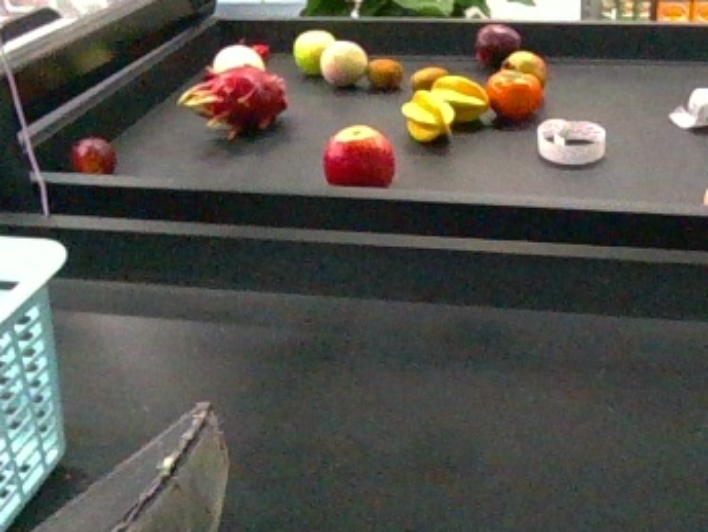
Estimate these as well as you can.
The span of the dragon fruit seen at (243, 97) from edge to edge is 12.6cm.
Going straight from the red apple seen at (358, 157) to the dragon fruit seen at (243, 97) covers 27.4cm.
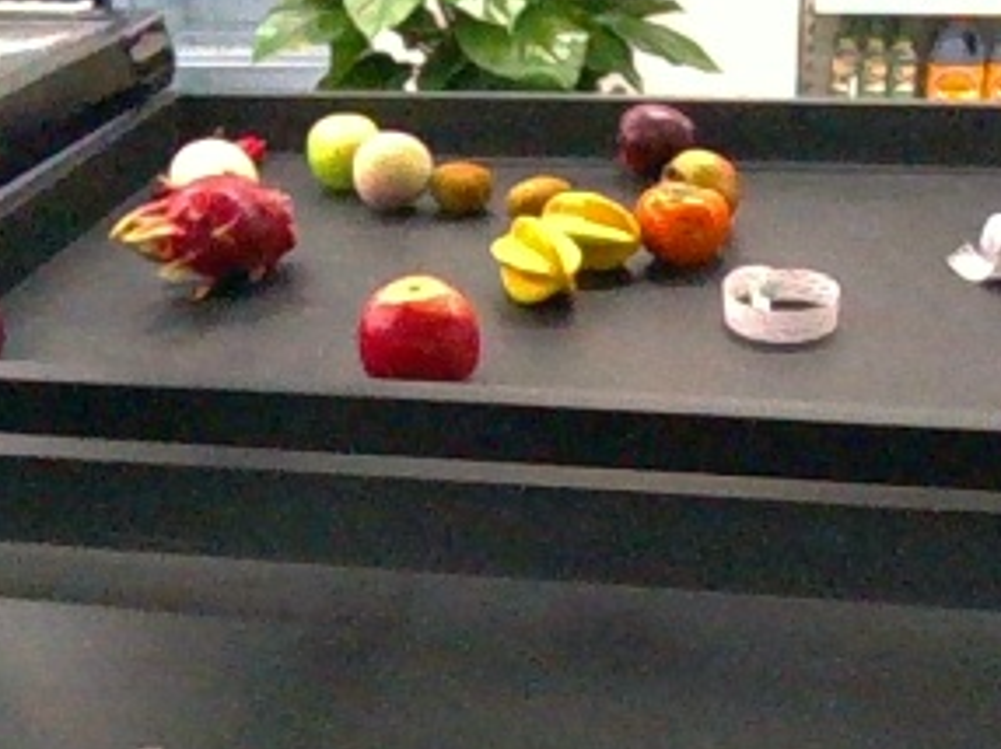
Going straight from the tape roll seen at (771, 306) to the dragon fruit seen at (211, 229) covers 48.4cm.
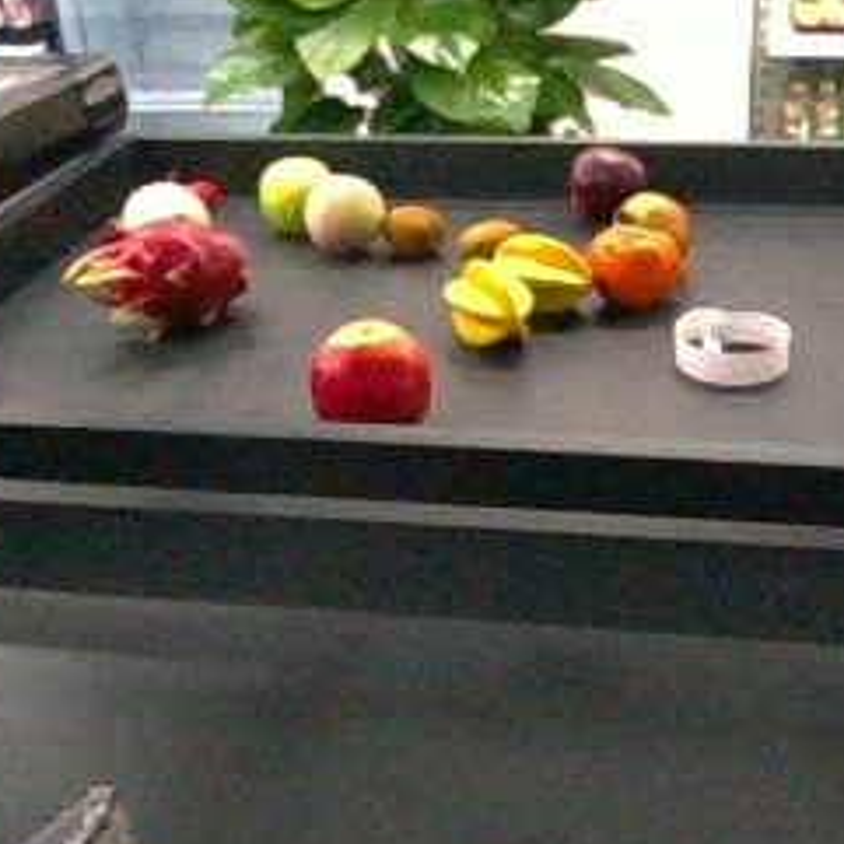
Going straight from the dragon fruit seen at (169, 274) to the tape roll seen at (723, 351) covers 47.9cm.
